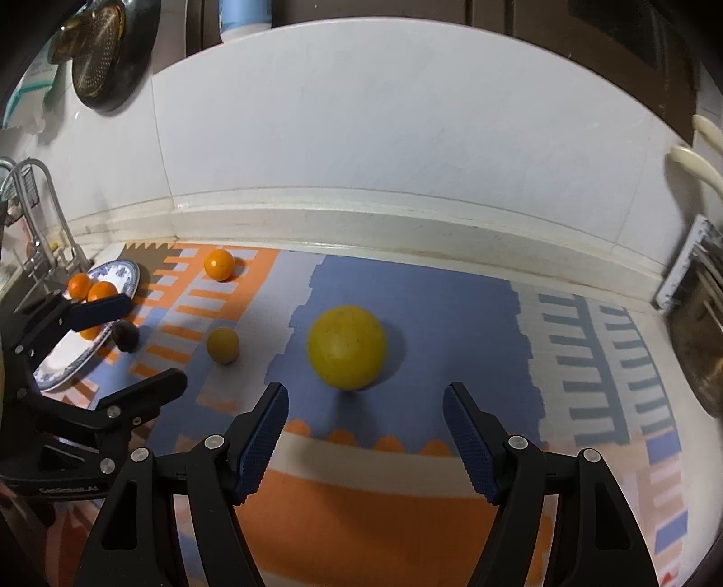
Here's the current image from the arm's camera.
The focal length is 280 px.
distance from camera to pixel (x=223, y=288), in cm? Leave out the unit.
24.3

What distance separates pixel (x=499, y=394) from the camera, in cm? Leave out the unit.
17.0

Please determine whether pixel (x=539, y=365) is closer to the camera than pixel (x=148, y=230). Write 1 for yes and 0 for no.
1

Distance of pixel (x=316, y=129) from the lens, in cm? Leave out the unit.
22.5

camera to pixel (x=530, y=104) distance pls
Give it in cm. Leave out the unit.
16.7

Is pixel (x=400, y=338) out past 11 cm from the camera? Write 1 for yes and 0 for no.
1

